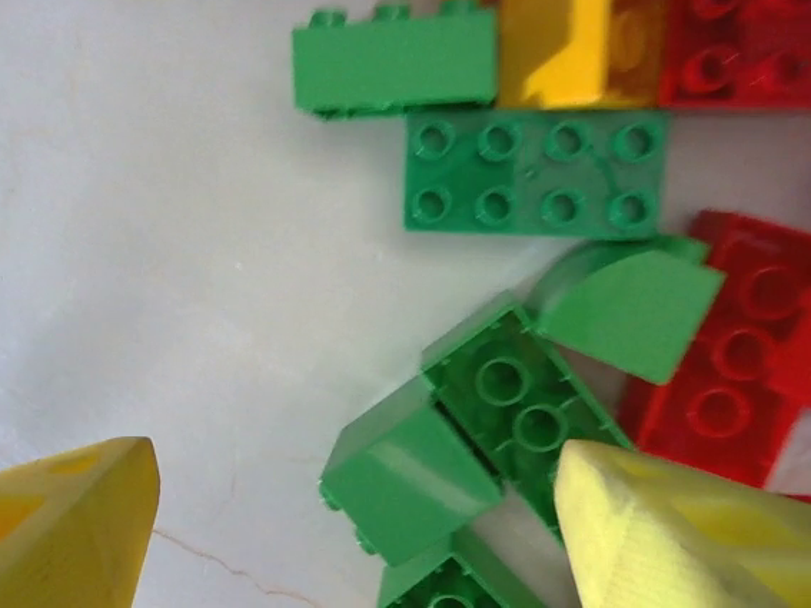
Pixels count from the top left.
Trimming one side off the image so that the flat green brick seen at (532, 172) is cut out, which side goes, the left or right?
right

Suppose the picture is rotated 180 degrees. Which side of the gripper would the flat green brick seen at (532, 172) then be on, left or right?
left

